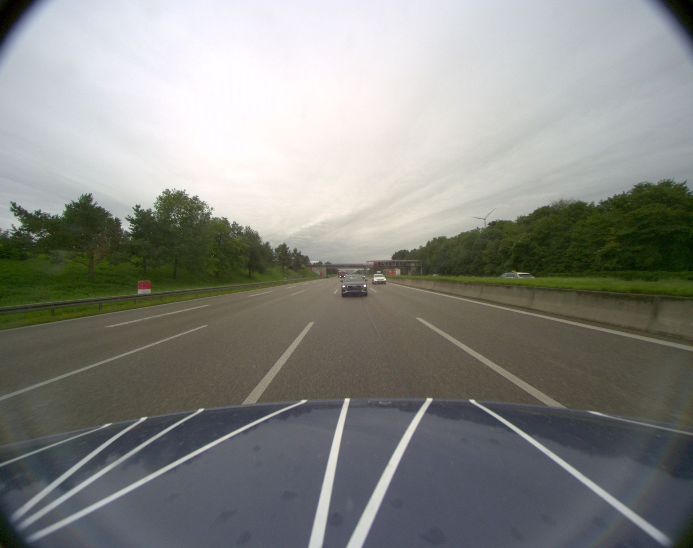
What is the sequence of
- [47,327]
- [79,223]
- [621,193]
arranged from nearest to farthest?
[47,327], [79,223], [621,193]

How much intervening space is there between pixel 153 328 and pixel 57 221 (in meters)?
21.5

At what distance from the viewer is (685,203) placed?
3160 centimetres

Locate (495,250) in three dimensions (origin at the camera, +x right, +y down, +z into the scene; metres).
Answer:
(37.06, -6.62, 61.22)

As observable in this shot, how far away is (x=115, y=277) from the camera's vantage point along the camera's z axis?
85.9 feet

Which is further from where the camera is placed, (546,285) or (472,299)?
(472,299)

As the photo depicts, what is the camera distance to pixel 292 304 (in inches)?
558

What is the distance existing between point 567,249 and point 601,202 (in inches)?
391

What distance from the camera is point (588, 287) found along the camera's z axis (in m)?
8.35

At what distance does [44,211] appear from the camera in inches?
845

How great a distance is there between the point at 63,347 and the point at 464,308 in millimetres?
13442

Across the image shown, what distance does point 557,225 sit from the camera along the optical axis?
4461 cm

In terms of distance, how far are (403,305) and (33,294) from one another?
84.9 feet

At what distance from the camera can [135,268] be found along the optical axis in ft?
106

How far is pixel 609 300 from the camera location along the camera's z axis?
6.32 meters

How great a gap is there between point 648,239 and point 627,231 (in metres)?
2.37

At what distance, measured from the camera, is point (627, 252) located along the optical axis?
32.9 m

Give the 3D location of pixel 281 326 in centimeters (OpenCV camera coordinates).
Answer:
(-227, 168, 830)

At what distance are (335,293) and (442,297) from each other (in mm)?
9208

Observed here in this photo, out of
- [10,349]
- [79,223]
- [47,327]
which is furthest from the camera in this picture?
[79,223]

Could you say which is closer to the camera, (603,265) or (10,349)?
(10,349)

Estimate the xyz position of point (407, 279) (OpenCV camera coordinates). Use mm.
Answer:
(7051, 361, 28746)

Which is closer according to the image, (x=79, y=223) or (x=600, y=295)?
(x=600, y=295)
